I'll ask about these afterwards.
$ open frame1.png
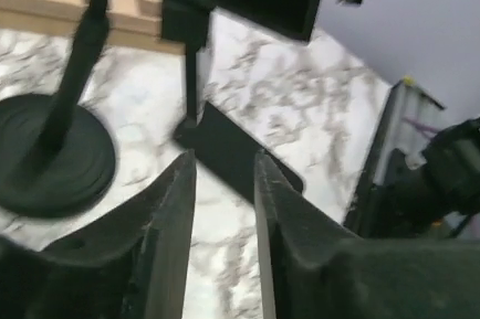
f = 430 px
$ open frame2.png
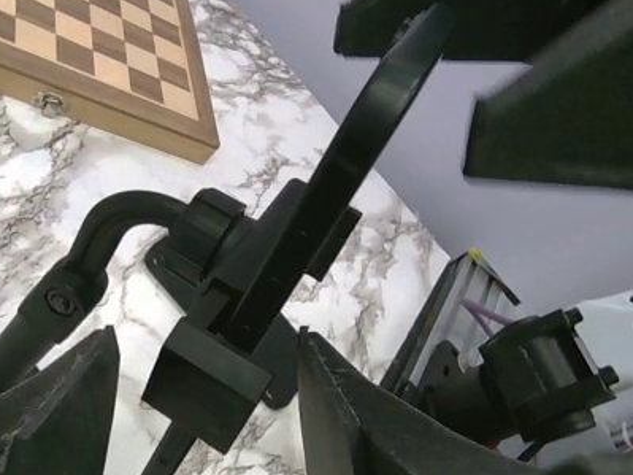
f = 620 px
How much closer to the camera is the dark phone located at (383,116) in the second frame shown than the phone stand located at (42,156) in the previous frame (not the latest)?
20.8 centimeters
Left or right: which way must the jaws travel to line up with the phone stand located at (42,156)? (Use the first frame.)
left
